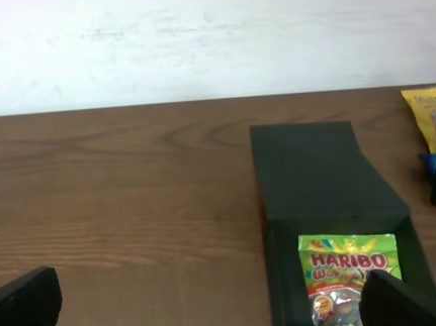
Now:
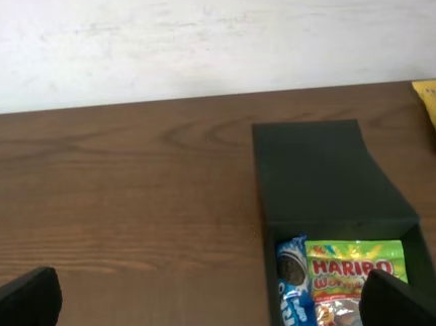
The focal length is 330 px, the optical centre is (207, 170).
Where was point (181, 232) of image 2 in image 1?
[183, 228]
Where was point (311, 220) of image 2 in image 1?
[308, 214]
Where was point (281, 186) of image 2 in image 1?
[279, 183]
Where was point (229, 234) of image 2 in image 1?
[229, 230]
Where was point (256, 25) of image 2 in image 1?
[254, 32]
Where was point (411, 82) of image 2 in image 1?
[400, 89]
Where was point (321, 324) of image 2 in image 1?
[320, 313]
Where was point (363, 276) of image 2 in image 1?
[359, 268]
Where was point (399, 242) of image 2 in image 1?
[392, 236]
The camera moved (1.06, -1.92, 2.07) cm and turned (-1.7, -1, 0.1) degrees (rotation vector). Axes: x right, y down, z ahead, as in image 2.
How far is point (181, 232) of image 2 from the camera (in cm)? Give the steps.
Same point in image 1: (183, 228)
Lens distortion: small
With the camera's turn undone = (183, 228) rotated by (1.7, 1, -0.1) degrees = (189, 218)
Parallax in y = 218 - 232 = -14 px
Pixels from centre = 218 - 170 = 48 px
Depth = (focal length * move down - pixels from centre * move ahead) / parallax = (330 * (-1.92) - 48 * 2.07) / (-14) = (-633.6 - 99.36) / (-14) = -732.96 / (-14) = 52.4 cm
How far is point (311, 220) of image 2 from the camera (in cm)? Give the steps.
Same point in image 1: (308, 214)
Lens distortion: small
With the camera's turn undone = (308, 214) rotated by (1.7, 1, -0.1) degrees = (314, 204)
Parallax in y = 204 - 220 = -16 px
Pixels from centre = 204 - 170 = 34 px
Depth = (focal length * move down - pixels from centre * move ahead) / parallax = (330 * (-1.92) - 34 * 2.07) / (-16) = (-633.6 - 70.38) / (-16) = -703.98 / (-16) = 44.0 cm
